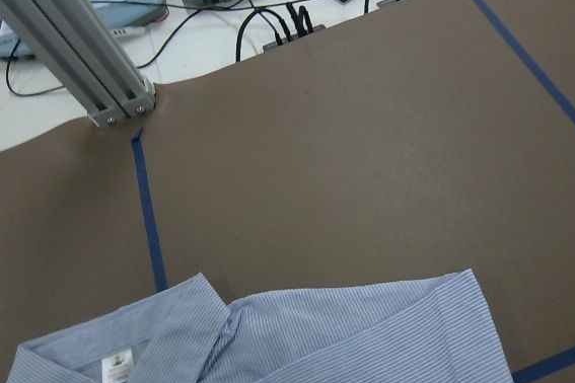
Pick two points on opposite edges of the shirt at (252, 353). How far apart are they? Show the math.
Physical span ~ 38.4 cm
Opposite edges: (16, 354), (502, 352)
Apparent span = sqrt((502 - 16)**2 + (354 - 352)**2) = 486 px
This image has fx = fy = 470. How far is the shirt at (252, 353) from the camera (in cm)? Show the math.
Depth = focal length * physical span / apparent span = 470 * 38.4 / 486 = 37.1 cm
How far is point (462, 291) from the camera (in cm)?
35.3
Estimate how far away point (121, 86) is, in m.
0.471
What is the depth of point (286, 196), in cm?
43.0
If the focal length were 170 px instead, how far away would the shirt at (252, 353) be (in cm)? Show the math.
Depth = focal length * physical span / apparent span = 170 * 38.4 / 486 = 13.4 cm
